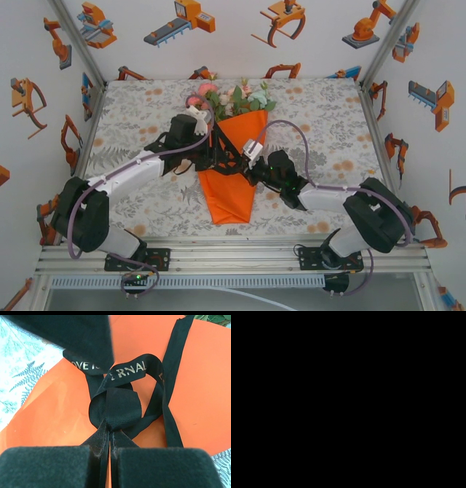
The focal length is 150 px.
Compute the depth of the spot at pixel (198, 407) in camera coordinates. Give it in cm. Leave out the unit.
20.2
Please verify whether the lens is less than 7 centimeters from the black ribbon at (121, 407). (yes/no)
No
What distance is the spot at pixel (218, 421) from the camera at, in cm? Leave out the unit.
19.6
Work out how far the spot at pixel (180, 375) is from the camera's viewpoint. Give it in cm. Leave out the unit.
21.6
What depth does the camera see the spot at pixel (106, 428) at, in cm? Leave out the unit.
11.4
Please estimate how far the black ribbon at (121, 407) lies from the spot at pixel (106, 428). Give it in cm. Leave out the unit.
1.9
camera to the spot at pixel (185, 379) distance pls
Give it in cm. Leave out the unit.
21.4
